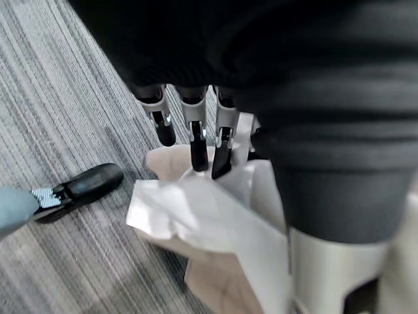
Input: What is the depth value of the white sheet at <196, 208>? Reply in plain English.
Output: Close to 170 millimeters.
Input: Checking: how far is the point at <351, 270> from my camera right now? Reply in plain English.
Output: Its depth is about 64 millimeters.
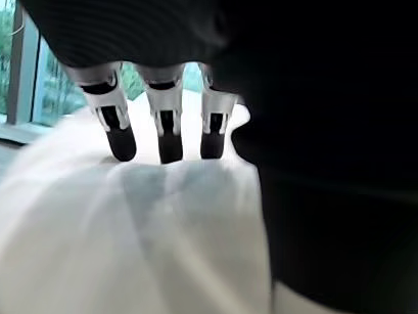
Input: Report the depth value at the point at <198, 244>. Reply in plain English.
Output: Maybe 112 millimeters.
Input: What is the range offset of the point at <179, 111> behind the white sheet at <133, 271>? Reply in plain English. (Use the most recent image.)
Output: 38 millimeters, approximately.
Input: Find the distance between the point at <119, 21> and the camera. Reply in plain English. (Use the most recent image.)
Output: Roughly 76 millimeters.
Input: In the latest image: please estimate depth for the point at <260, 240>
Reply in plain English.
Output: Close to 114 millimeters.
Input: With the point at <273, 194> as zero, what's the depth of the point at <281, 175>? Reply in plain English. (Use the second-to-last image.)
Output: Estimated -66 millimeters.
